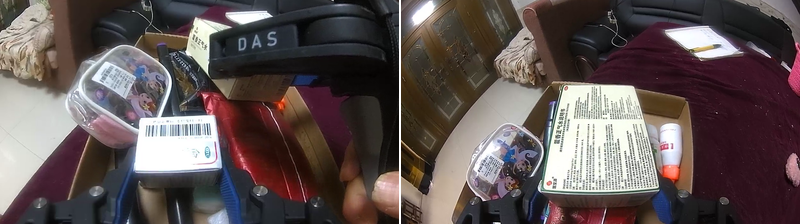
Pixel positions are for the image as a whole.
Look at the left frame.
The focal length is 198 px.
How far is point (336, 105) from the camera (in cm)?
25.5
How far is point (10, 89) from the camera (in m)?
1.439
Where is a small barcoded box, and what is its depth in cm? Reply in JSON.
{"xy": [177, 146], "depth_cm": 10.3}
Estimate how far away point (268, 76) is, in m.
0.150
